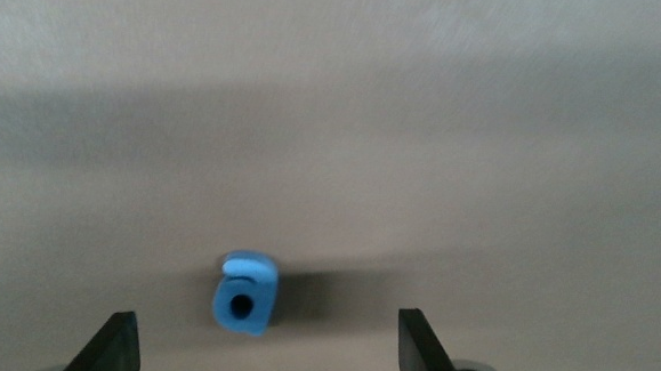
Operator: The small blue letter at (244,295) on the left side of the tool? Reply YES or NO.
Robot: YES
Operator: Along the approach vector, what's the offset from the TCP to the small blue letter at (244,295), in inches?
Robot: 0.7 inches
